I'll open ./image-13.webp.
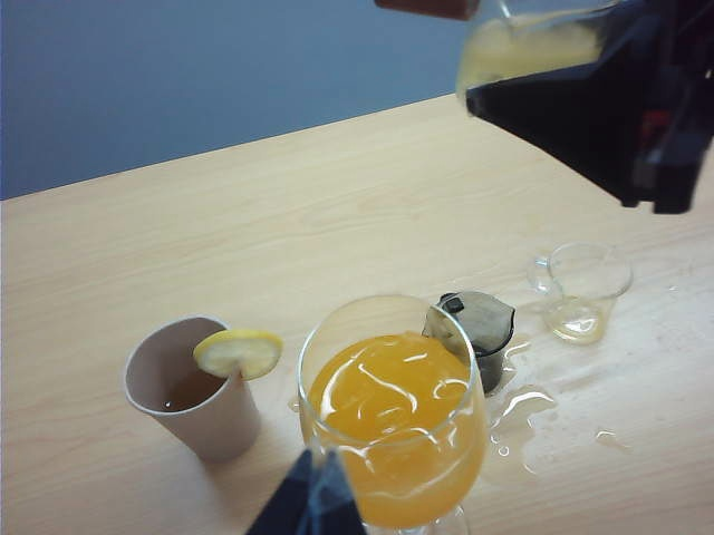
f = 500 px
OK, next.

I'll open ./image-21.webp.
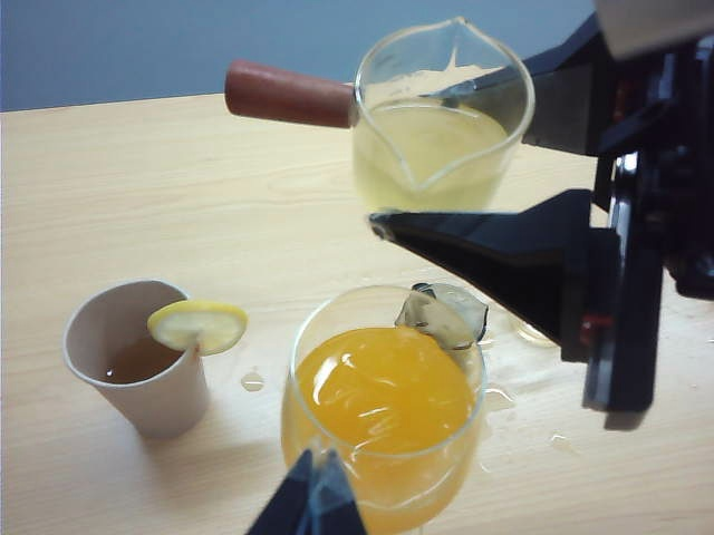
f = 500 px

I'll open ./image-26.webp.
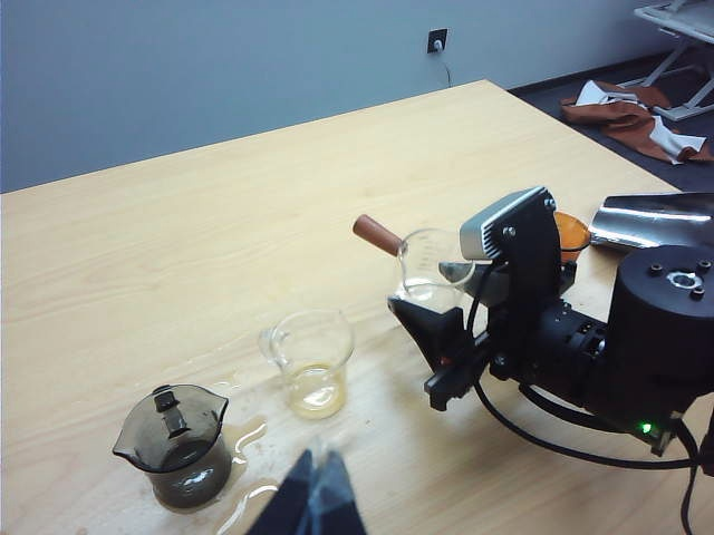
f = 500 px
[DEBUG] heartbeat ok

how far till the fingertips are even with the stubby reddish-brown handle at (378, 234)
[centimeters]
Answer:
Roughly 30.8 centimetres
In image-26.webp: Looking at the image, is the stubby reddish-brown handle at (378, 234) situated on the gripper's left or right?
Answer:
Right
